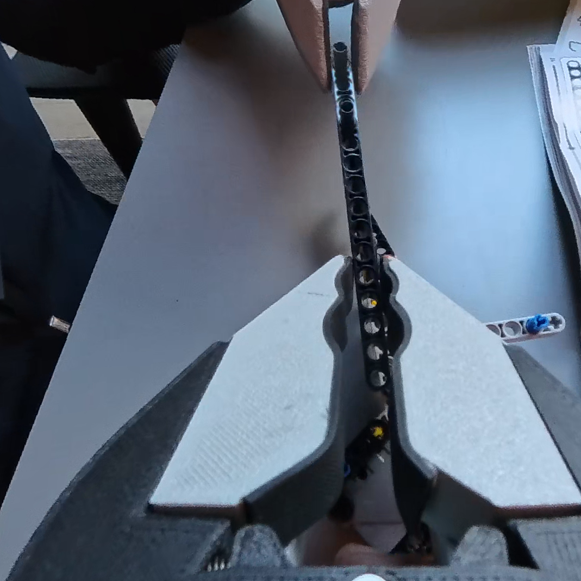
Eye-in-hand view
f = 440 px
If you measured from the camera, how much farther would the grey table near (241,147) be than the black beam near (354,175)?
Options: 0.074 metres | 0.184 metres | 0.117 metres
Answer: 0.117 metres
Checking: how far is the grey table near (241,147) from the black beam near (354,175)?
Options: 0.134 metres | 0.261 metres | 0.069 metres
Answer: 0.134 metres
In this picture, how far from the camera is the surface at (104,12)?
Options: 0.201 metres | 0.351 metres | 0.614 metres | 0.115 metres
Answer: 0.351 metres
